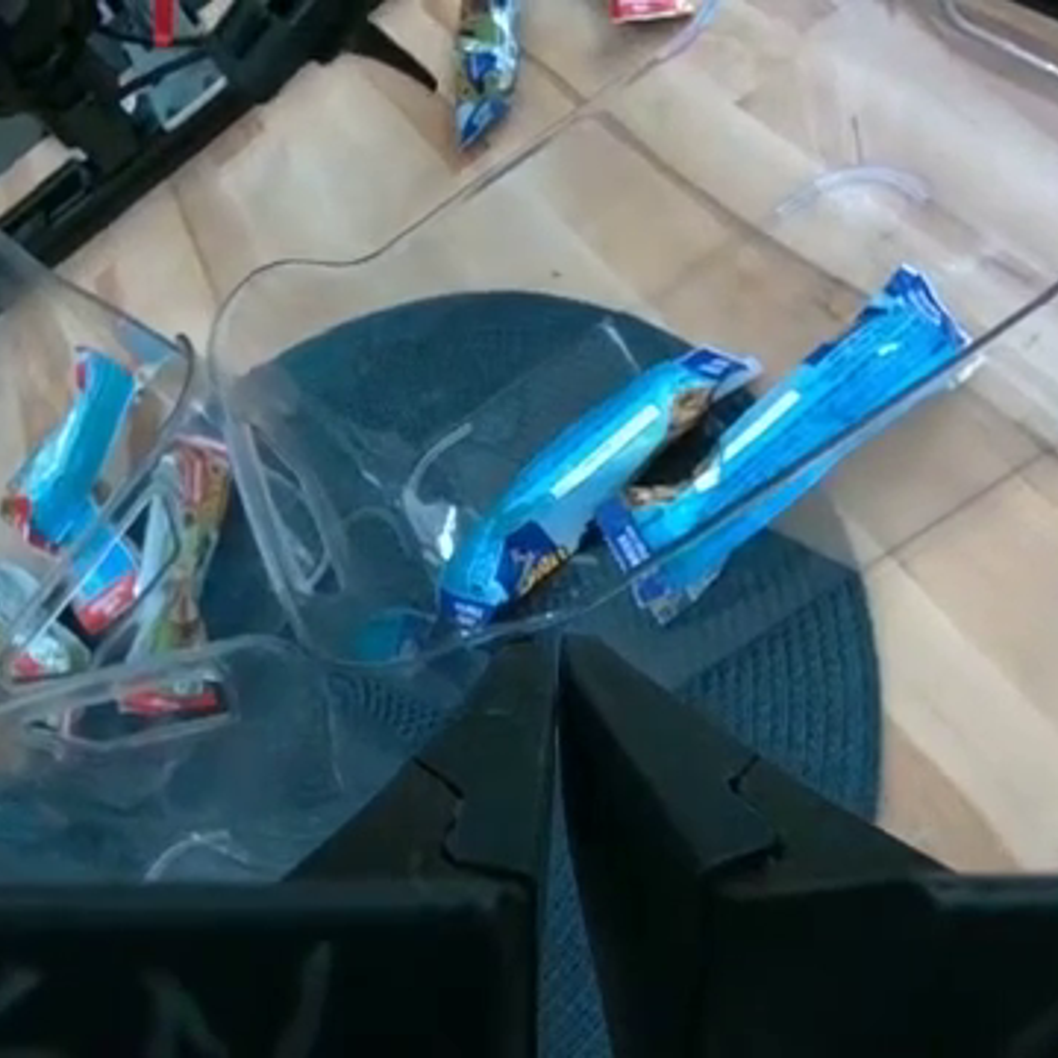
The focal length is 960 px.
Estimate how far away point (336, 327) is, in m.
0.46
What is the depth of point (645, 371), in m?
0.36
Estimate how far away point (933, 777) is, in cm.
25.5
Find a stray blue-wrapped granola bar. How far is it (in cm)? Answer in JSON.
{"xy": [859, 380], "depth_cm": 29.3}
